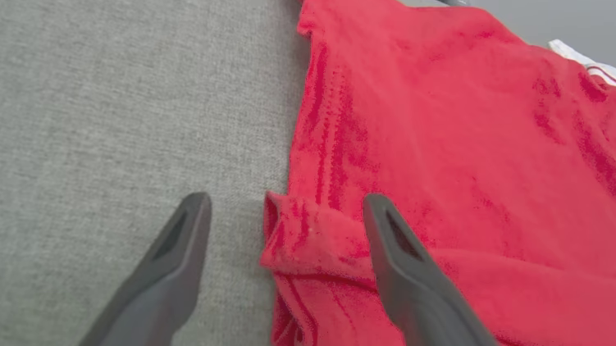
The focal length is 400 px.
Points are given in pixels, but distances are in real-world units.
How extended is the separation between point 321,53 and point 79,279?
4.84 inches

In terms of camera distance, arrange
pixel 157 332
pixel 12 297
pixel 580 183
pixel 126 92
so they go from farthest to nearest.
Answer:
pixel 580 183
pixel 126 92
pixel 12 297
pixel 157 332

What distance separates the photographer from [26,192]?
0.376 feet

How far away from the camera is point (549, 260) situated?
0.588 ft

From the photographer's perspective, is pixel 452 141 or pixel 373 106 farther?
pixel 452 141

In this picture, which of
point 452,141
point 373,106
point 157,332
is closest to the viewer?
point 157,332

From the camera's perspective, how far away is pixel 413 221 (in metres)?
0.16

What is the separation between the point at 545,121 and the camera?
0.24 meters

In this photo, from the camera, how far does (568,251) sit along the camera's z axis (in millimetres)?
190

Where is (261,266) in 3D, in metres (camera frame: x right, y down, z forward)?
(-0.015, 0.031, 0.130)

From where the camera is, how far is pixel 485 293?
0.15 meters

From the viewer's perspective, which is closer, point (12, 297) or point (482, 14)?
point (12, 297)

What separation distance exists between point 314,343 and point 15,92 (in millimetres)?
125

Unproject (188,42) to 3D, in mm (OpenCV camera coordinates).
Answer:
(-51, -55, 168)

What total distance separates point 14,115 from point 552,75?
29.3 cm

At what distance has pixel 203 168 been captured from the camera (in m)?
0.14

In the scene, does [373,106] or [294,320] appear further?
[373,106]

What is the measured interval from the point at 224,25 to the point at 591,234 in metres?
0.21

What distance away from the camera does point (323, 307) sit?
0.12m

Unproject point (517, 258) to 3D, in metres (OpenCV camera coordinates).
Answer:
(0.091, 0.037, 0.174)

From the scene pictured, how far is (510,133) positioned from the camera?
0.22 metres

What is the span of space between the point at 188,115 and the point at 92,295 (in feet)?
0.23

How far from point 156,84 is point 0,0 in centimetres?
6.6
